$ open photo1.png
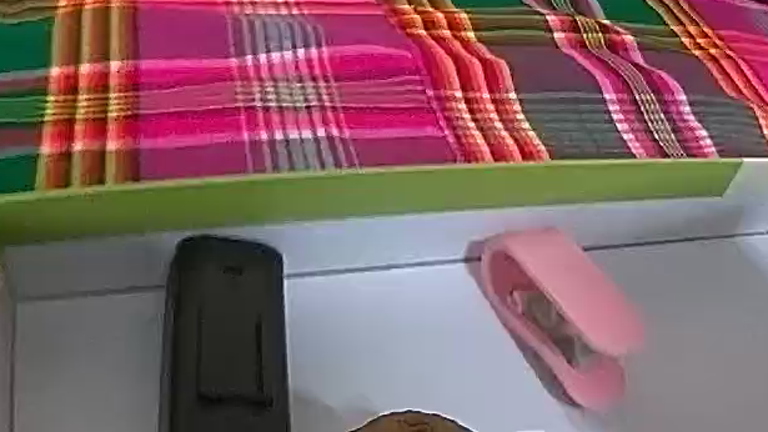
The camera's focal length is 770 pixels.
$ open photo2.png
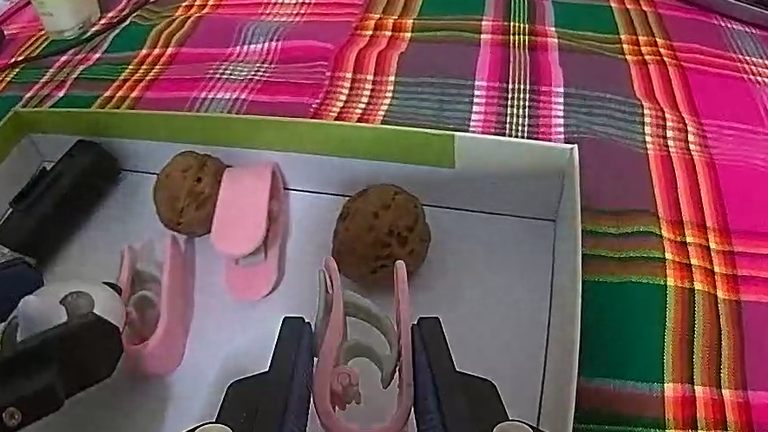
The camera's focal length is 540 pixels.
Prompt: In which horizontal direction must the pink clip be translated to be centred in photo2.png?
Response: right

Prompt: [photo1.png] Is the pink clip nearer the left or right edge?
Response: right

